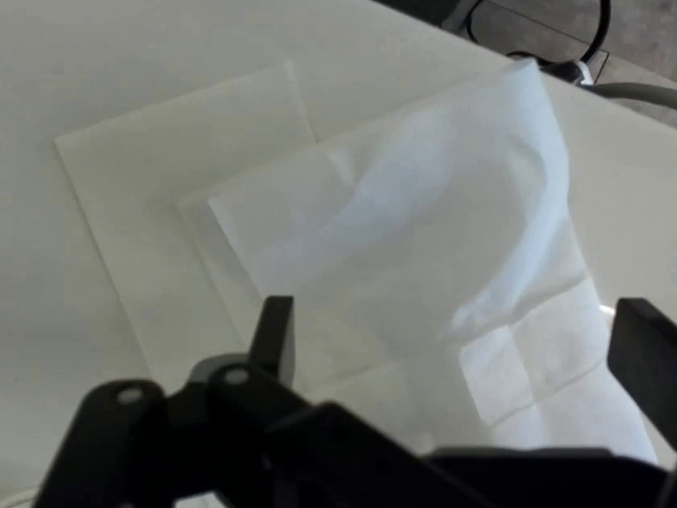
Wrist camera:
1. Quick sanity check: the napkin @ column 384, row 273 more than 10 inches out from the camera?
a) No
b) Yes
a
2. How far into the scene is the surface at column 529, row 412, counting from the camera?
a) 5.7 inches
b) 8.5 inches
b
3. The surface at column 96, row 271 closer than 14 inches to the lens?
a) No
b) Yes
b
